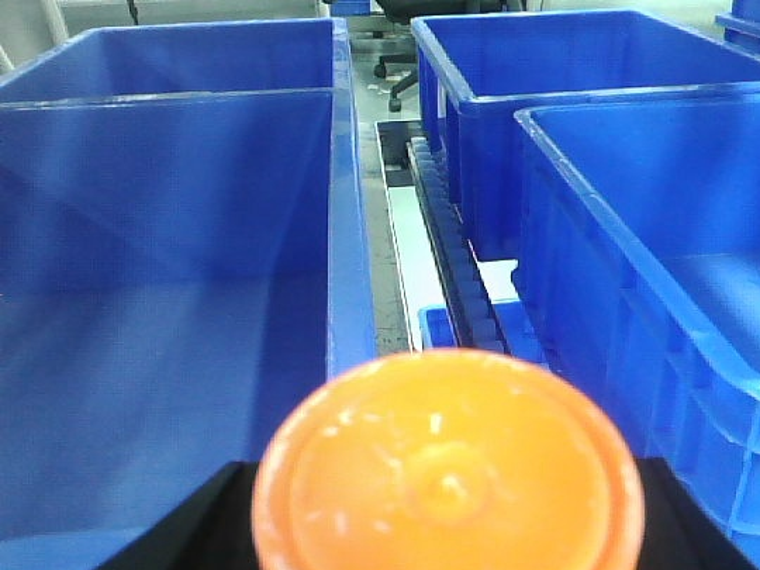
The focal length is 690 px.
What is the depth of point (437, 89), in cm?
86.2
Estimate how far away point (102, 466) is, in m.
0.452
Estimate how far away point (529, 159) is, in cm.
55.9
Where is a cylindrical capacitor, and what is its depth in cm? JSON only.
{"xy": [446, 494], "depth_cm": 8.6}
